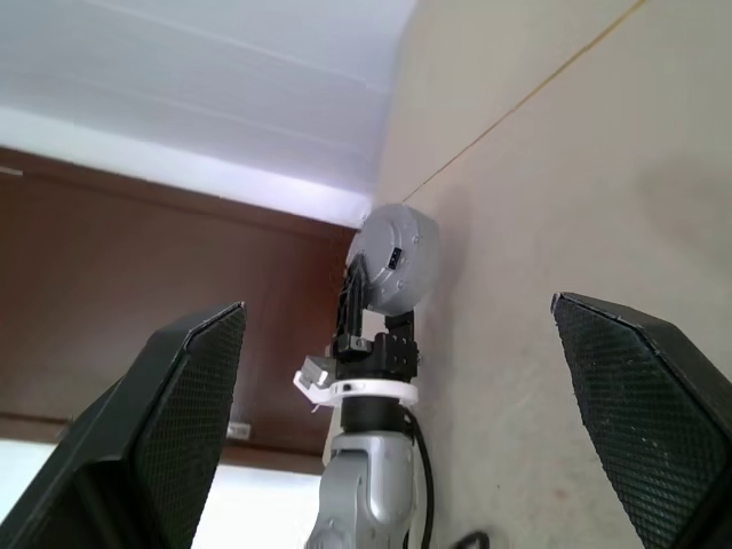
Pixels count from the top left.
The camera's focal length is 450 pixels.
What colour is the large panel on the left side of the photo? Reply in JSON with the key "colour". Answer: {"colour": "brown"}
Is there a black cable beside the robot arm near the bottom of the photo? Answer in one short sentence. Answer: Yes, a black cable runs beside the arm.
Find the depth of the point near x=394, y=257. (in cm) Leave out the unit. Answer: 31.7
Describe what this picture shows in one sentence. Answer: Two dark, textured gripper fingers frame a view of a robot arm holding a round grey object next to a pale speckled surface, with a brown panel off to the left.
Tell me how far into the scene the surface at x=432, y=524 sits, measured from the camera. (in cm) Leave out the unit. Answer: 32.3
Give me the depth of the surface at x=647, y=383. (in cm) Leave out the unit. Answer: 7.0
